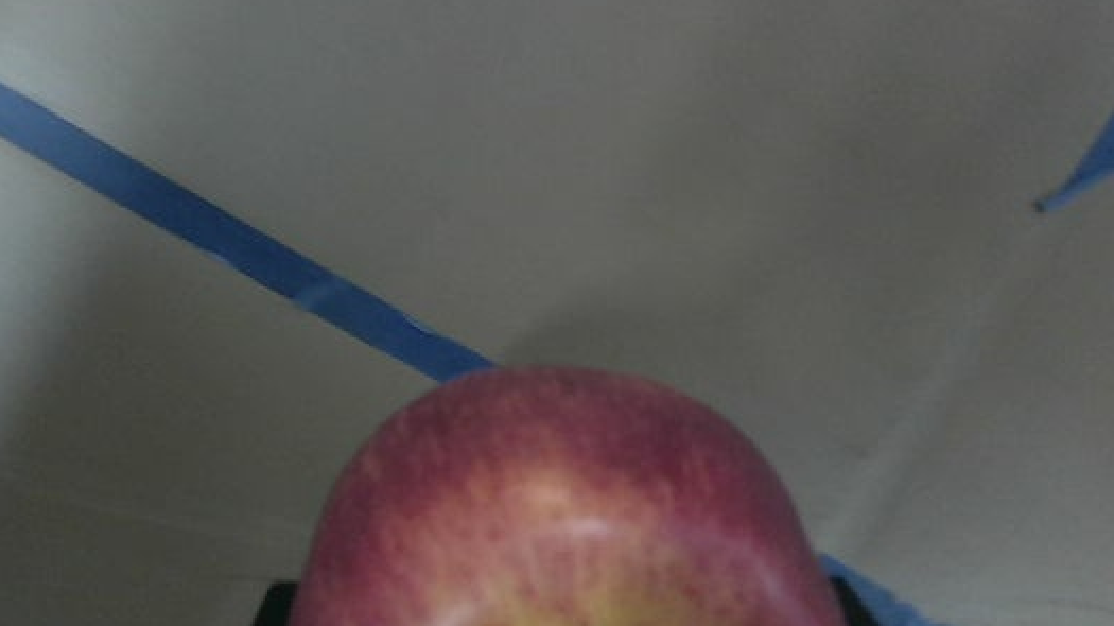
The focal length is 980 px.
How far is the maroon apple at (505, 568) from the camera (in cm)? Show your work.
Real size: about 7.9 cm
Edges: (306, 568), (817, 568)
Size in the image = 817 - 306 = 511 px
Distance from the camera = focal length * real size / size in the image = 980 * 7.9 / 511 = 15.2 cm
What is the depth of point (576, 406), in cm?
16.0
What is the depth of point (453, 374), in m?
0.202
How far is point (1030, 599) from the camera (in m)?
0.221
